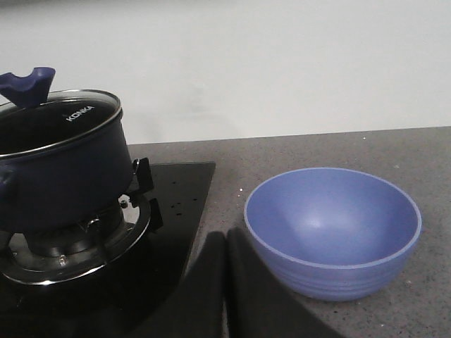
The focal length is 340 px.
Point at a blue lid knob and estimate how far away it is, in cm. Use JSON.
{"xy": [27, 91], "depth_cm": 35.1}
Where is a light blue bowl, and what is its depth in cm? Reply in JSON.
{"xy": [334, 230], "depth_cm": 37.4}
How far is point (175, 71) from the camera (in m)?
0.617
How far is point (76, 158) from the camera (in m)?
0.323
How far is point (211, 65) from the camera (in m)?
0.607
